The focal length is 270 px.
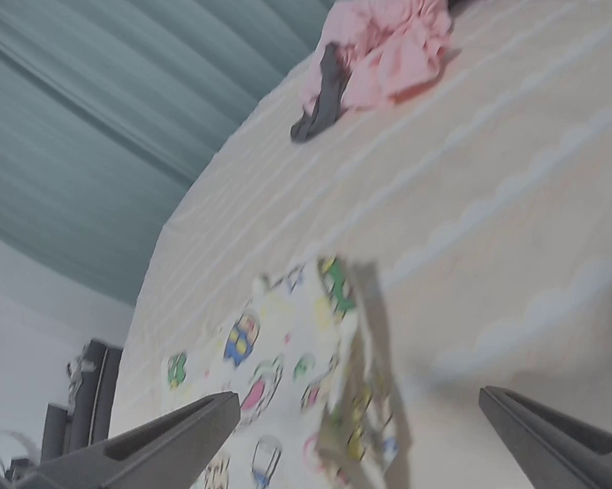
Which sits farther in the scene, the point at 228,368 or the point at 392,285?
the point at 228,368

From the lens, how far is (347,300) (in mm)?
170

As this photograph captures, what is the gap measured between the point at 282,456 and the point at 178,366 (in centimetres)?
20.4

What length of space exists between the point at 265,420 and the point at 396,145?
263mm

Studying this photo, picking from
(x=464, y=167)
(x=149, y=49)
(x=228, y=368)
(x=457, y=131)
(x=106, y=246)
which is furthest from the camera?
(x=106, y=246)

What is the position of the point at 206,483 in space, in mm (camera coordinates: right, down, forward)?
(-89, 189, 167)

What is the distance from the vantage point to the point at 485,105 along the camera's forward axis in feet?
0.609

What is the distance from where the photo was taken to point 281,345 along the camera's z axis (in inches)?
7.92

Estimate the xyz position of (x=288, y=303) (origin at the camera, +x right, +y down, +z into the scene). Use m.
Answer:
(-0.015, 0.046, 0.207)

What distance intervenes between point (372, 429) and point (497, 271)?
0.111m

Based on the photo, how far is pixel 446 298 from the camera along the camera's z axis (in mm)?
141

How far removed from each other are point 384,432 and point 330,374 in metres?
0.047

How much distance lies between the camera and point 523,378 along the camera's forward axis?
0.089 meters

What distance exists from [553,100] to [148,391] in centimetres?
76.0

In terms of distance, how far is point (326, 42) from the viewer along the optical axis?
378 millimetres

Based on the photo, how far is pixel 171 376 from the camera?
0.289 m

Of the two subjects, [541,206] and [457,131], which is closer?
[541,206]

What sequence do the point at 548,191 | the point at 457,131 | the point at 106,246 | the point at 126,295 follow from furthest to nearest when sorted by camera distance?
1. the point at 126,295
2. the point at 106,246
3. the point at 457,131
4. the point at 548,191

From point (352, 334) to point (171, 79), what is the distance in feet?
5.404

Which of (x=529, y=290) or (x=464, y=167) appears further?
(x=464, y=167)

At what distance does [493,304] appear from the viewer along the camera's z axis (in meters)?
0.118

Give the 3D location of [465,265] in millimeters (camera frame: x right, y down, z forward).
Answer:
(94, 12, 141)

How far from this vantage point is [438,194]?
0.597 feet
